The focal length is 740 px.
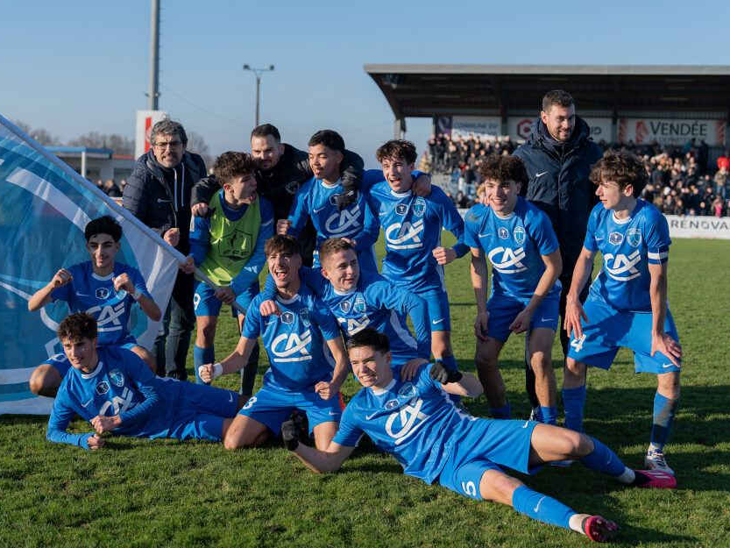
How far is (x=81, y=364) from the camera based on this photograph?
476cm

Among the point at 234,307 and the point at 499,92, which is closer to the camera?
the point at 234,307

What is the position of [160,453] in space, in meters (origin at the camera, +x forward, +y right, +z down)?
(4.81, -1.33, 1.17)

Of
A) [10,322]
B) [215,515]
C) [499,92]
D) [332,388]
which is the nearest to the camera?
[215,515]

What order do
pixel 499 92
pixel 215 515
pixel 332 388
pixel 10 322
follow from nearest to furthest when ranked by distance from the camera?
pixel 215 515, pixel 332 388, pixel 10 322, pixel 499 92

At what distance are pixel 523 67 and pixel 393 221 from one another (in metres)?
32.5

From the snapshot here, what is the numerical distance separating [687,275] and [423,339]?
1286 cm

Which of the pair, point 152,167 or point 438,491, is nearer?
point 438,491

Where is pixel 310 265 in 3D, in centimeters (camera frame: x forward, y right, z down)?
(624, -46, -7)

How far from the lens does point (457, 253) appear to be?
5.23 meters

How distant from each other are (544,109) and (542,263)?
4.11ft

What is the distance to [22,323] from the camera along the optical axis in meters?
5.70

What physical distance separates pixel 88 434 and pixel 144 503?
3.58 ft

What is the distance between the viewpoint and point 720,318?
10.9 m

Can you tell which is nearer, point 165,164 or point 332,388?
point 332,388

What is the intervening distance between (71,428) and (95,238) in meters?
1.41

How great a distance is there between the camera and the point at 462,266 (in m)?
17.9

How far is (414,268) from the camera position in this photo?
553 centimetres

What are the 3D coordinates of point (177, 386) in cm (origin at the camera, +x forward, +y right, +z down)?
(521, -133, 79)

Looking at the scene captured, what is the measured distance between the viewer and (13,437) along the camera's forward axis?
5.05 metres

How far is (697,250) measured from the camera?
2351cm

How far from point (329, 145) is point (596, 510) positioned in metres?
3.06

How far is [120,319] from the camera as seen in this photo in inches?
210
